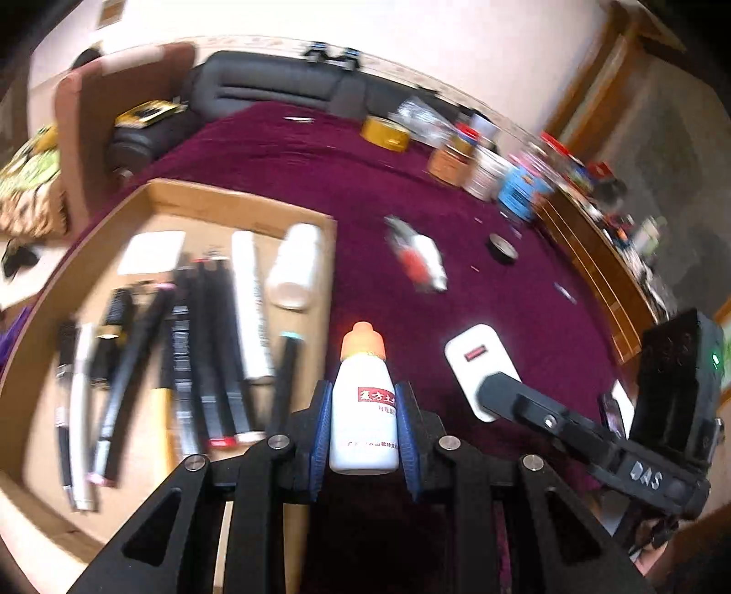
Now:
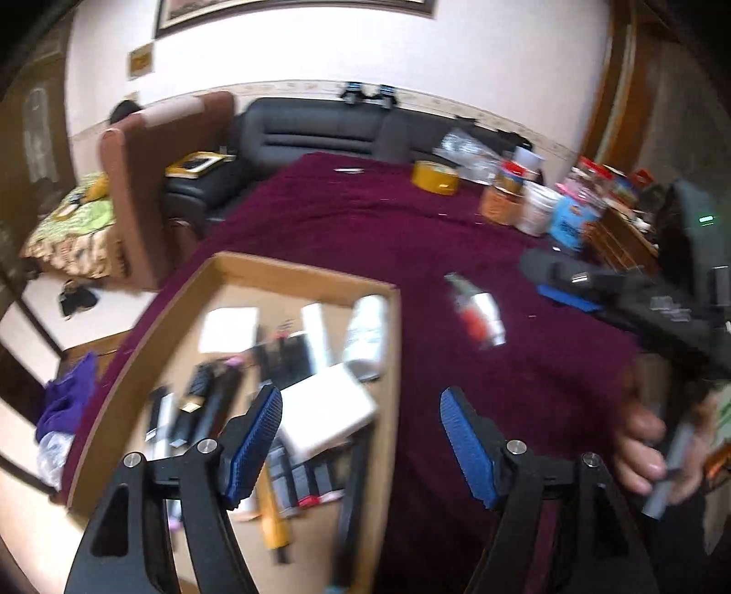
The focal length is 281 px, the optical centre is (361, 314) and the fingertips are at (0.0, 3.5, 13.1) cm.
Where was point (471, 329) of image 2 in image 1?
[409, 270]
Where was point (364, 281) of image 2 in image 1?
[300, 210]
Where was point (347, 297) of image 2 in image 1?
[280, 226]
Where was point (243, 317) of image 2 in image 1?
[168, 241]
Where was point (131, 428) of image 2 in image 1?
[46, 369]
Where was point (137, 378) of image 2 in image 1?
[54, 313]
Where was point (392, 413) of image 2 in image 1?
[319, 349]
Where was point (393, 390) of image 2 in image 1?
[321, 324]
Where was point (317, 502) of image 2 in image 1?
[232, 444]
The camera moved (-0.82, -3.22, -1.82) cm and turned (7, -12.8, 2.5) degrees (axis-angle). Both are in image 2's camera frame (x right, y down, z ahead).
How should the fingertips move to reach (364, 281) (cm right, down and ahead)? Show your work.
Match in image 1: (300, 210)
Lens distortion: too large to triangulate
Depth: about 27.9 cm
Right of the camera = (x - centre x) * depth / focal length = (364 - 361) * 27.9 / 281 = 0.3 cm
Down from the camera = (y - centre y) * depth / focal length = (281 - 314) * 27.9 / 281 = -3.3 cm
From the fingertips = (right, down, depth) - fingertips = (0.3, -3.3, 27.9) - (0.0, 3.5, 13.1) = (0.3, -6.8, 14.8) cm
Between the fingers? no
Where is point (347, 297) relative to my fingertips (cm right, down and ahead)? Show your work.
Match in image 1: (280, 226)
Lens distortion: too large to triangulate
Depth: about 29.2 cm
Right of the camera = (x - centre x) * depth / focal length = (347 - 361) * 29.2 / 281 = -1.5 cm
Down from the camera = (y - centre y) * depth / focal length = (297 - 314) * 29.2 / 281 = -1.8 cm
From the fingertips = (right, down, depth) - fingertips = (-1.5, -1.8, 29.2) - (0.0, 3.5, 13.1) = (-1.5, -5.3, 16.1) cm
Between the fingers? no
